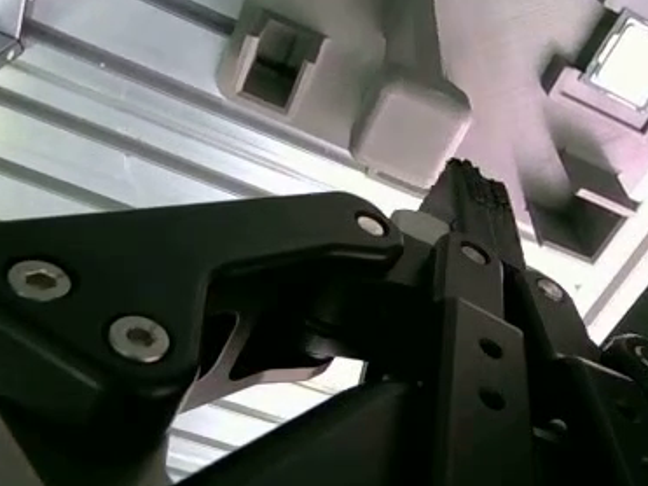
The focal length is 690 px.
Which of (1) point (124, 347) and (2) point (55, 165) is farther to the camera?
(2) point (55, 165)

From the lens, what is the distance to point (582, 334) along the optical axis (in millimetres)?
117

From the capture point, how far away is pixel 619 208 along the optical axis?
314mm

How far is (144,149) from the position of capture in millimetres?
374

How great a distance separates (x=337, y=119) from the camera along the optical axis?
348 mm

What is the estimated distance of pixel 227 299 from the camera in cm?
9.9

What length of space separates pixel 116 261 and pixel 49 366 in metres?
0.018

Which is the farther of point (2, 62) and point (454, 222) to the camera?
point (2, 62)

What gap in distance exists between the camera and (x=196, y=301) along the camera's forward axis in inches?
3.41

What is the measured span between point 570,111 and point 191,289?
289 mm

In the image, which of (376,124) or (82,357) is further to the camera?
(376,124)

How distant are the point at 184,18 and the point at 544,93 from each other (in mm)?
175

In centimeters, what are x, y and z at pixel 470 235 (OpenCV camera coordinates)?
(3.0, -0.2, 13.9)

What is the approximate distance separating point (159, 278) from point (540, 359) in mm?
60

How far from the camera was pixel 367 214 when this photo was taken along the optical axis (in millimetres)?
123

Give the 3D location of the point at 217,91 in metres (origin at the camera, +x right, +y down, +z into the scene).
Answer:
(-0.052, -0.075, 0.353)

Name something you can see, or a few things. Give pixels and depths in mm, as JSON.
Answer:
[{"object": "cpu", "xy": [636, 62], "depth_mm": 303}]

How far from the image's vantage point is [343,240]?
0.366 ft
